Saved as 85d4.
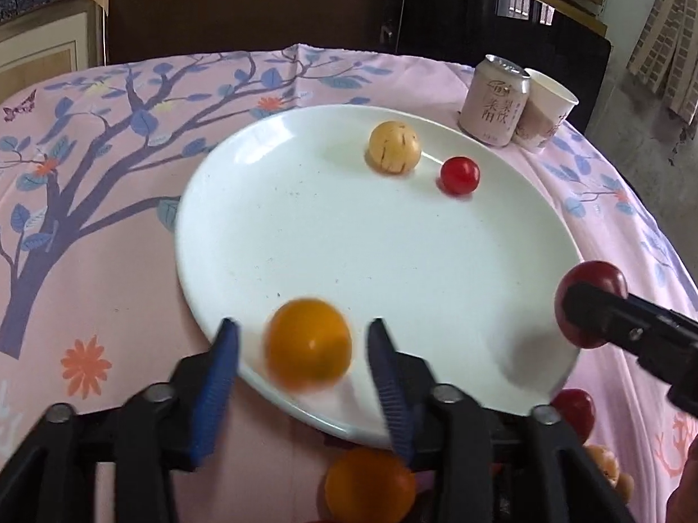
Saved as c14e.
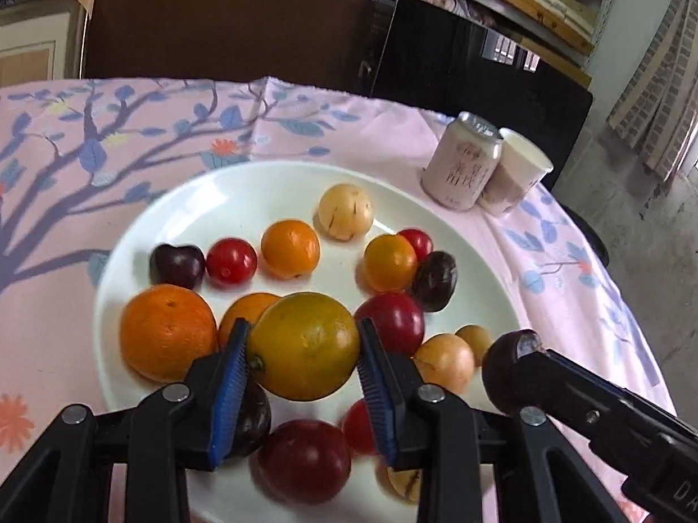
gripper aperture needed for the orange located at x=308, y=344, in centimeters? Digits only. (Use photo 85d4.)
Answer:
3.3
